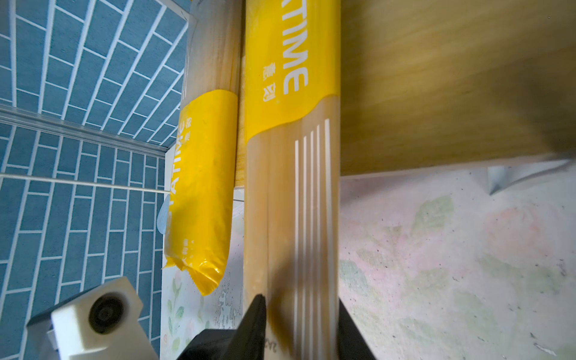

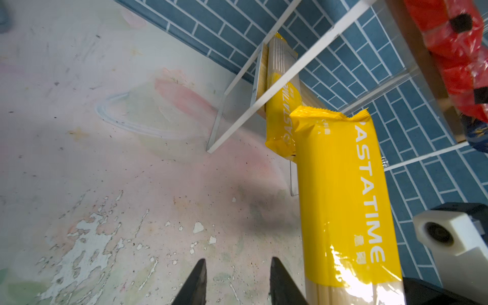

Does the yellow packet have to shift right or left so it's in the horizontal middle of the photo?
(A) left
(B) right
A
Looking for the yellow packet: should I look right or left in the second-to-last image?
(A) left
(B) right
A
